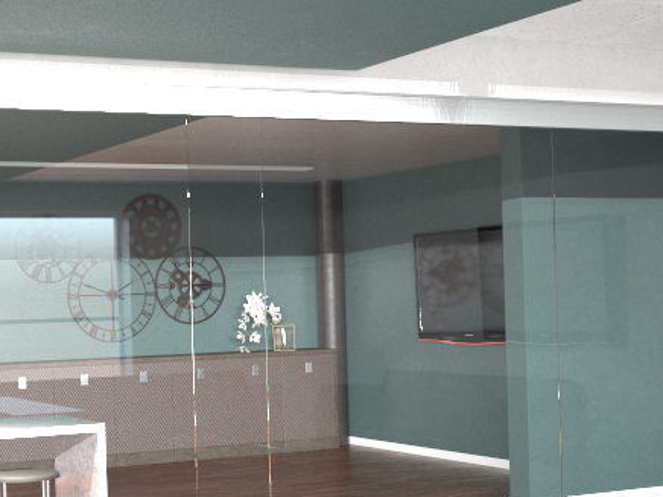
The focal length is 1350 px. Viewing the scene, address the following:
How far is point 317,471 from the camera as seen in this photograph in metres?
4.72

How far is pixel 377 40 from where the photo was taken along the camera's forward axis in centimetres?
419

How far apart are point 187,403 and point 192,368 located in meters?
0.12

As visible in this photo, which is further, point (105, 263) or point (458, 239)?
point (458, 239)

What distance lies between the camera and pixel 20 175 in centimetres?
422

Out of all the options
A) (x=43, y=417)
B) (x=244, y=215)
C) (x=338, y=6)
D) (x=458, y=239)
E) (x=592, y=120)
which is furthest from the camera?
(x=592, y=120)

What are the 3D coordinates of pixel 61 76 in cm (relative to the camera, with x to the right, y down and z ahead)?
(-85, -54, 421)

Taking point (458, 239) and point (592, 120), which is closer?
point (458, 239)

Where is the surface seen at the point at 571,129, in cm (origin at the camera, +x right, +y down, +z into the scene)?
(92, -46, 538)

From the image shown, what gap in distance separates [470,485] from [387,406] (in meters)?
0.48

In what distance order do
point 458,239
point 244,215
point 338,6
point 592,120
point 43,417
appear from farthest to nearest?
point 592,120, point 458,239, point 244,215, point 43,417, point 338,6

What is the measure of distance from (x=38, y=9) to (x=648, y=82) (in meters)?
2.78

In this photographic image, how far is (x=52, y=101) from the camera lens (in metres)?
4.27

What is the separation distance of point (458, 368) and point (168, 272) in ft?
4.02

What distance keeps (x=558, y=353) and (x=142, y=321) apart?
1744mm

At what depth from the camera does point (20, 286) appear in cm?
420

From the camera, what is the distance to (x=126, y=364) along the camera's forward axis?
4.37 metres

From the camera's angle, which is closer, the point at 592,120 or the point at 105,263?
the point at 105,263

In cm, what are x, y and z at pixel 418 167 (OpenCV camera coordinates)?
(31, -29, 500)

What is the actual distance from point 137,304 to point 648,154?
90.5 inches

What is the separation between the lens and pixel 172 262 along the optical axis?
4476 mm

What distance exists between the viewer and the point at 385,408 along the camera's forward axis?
4.88 metres

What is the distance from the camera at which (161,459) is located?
4.42m
